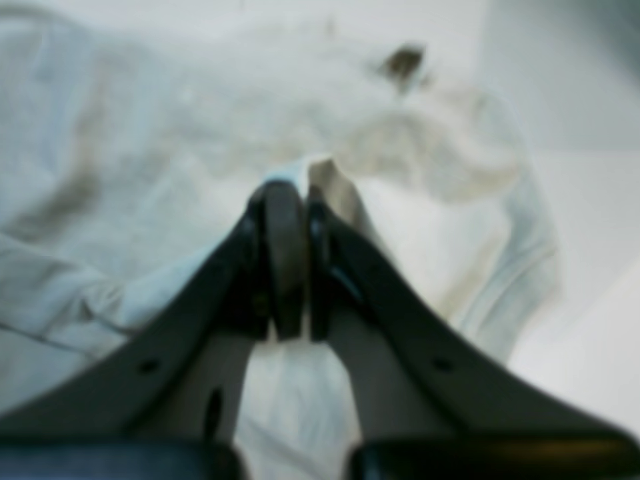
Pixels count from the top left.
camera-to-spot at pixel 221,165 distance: 0.213 meters.
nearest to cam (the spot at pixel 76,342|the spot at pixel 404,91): The spot at pixel 76,342.
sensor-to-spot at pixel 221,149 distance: 0.216 meters.
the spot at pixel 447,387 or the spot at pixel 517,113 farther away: The spot at pixel 517,113.
